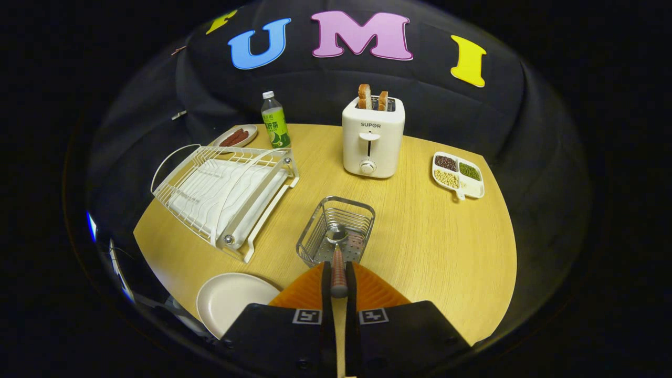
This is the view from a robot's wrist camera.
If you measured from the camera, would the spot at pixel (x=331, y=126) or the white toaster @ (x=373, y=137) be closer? That would be the white toaster @ (x=373, y=137).
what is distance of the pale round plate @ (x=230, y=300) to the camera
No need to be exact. 19 centimeters, roughly.
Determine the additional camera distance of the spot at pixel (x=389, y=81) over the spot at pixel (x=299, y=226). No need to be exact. 15 centimeters.
